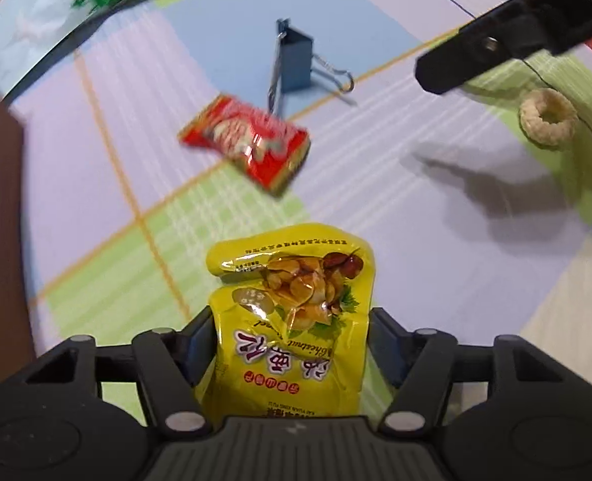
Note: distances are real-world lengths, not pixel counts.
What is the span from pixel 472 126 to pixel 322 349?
0.536ft

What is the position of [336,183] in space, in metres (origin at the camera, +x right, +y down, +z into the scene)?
(0.021, -0.030, 0.193)

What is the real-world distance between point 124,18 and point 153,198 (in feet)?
0.596

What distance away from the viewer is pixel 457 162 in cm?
19.8

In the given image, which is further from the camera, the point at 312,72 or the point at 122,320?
the point at 312,72

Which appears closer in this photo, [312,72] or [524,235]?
[524,235]

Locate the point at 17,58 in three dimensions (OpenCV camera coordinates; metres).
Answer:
(-0.223, -0.142, 0.210)

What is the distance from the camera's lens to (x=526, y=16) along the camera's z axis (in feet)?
0.261

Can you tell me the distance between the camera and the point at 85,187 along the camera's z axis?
19.3cm

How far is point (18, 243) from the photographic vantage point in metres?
0.177

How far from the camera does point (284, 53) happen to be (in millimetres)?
183

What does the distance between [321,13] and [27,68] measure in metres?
0.235

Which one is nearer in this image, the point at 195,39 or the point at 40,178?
the point at 40,178

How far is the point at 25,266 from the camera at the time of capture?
176 mm

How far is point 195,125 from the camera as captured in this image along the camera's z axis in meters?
0.200

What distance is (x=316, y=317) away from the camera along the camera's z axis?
0.479 feet

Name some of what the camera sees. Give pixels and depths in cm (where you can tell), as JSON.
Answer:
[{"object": "yellow packet", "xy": [290, 311], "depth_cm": 14.4}, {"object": "binder clip", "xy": [295, 60], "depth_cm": 19.2}, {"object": "red packet", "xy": [247, 142], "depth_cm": 18.4}, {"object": "ring snack", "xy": [548, 117]}]

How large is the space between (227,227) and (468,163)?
14.0 cm
